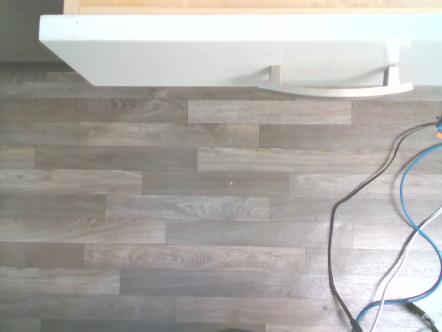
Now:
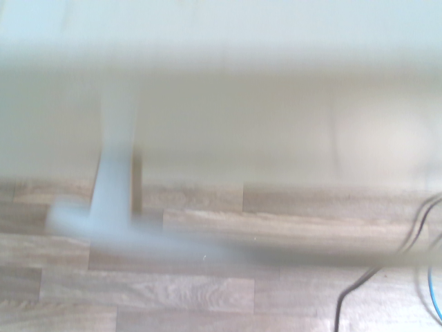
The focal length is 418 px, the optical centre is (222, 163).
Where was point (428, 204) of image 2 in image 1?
[401, 137]
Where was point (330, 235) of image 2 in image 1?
[326, 162]
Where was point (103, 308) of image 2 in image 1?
[155, 222]
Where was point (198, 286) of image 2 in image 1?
[227, 203]
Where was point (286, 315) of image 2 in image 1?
[293, 222]
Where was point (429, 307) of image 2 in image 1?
[400, 212]
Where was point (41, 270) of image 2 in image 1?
[105, 195]
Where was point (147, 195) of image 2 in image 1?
[184, 136]
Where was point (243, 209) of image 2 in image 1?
[259, 146]
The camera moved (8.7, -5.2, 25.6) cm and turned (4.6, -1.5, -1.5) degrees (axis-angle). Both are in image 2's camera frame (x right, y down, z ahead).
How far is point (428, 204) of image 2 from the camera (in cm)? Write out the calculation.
In image 1: (401, 137)
Lens distortion: small
Without the rotation = (401, 137) rotated by (-4.6, 1.5, 1.5) degrees = (414, 175)
Shift in y = 175 - 204 = -29 px
Pixels from centre = 175 - 163 = 12 px
Depth = (focal length * move down - pixels from centre * move ahead) / shift = (418 * (-5.2) - 12 * 25.6) / (-29) = (-2173.6 - 307.2) / (-29) = -2480.8 / (-29) = 85.5 cm
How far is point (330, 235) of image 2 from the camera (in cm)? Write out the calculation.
In image 1: (326, 162)
Lens distortion: small
Without the rotation = (326, 162) rotated by (-4.6, 1.5, 1.5) degrees = (338, 199)
Shift in y = 199 - 235 = -36 px
Pixels from centre = 199 - 163 = 36 px
Depth = (focal length * move down - pixels from centre * move ahead) / shift = (418 * (-5.2) - 36 * 25.6) / (-36) = (-2173.6 - 921.6) / (-36) = -3095.2 / (-36) = 86.0 cm
